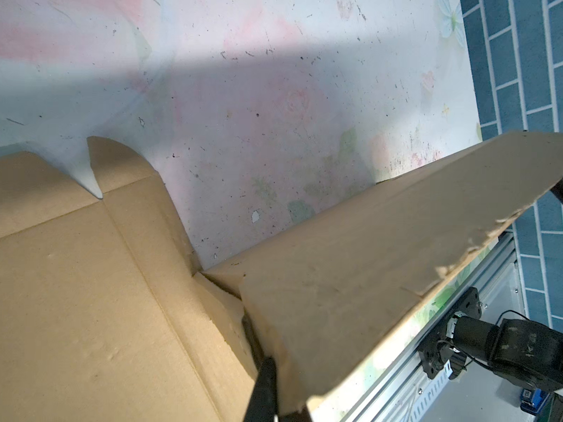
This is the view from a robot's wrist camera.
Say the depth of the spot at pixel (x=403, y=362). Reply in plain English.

Close to 39.5 centimeters.

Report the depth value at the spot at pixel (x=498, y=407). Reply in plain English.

It's roughly 56.7 centimeters from the lens.

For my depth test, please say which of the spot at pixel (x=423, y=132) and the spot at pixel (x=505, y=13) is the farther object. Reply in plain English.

The spot at pixel (x=505, y=13) is further.

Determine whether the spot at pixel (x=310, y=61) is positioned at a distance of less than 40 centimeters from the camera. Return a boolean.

True

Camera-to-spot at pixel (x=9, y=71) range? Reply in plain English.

The spot at pixel (x=9, y=71) sits about 17.8 centimeters away.

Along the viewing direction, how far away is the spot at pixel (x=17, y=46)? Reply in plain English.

About 18.2 centimeters.

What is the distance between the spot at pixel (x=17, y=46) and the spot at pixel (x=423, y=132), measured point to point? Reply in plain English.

It's about 50.7 centimeters.

